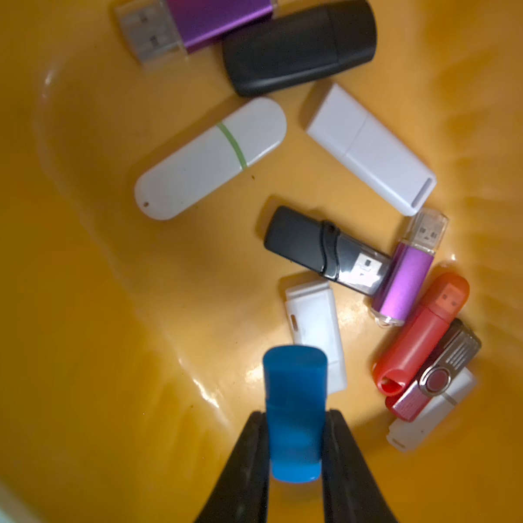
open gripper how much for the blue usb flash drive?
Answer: 0.6 inches
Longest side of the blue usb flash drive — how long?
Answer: 1.5 inches
